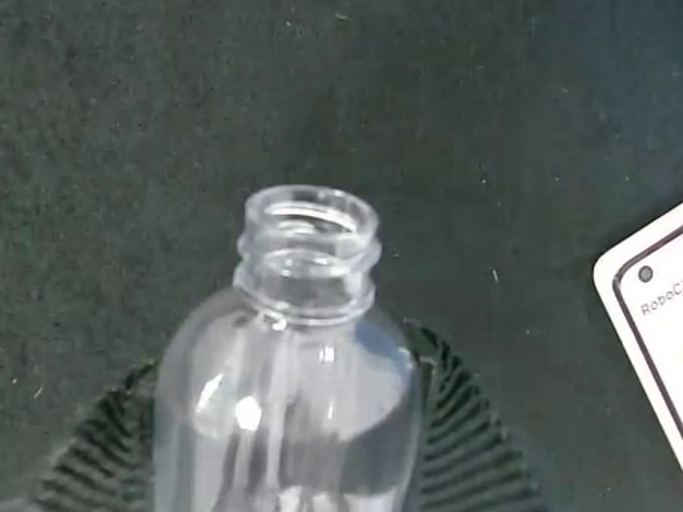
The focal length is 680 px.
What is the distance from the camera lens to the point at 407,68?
18.9 cm

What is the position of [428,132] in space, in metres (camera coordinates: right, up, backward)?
(0.024, 0.034, -0.192)

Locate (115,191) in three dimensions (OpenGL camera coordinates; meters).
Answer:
(-0.059, 0.017, -0.177)

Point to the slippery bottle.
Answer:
(286, 446)

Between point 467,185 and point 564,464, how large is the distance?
0.09 metres

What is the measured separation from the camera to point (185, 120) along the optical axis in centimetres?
17.9

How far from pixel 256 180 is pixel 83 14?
2.33 inches

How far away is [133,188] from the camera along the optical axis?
178 millimetres

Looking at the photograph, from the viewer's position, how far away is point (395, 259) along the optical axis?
0.19 m

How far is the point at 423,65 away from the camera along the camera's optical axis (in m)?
0.19

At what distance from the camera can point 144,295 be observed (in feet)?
0.59

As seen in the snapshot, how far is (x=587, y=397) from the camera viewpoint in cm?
20.8

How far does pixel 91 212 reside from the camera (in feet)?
0.58

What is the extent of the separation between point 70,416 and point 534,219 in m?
0.14

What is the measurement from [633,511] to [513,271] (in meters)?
0.09
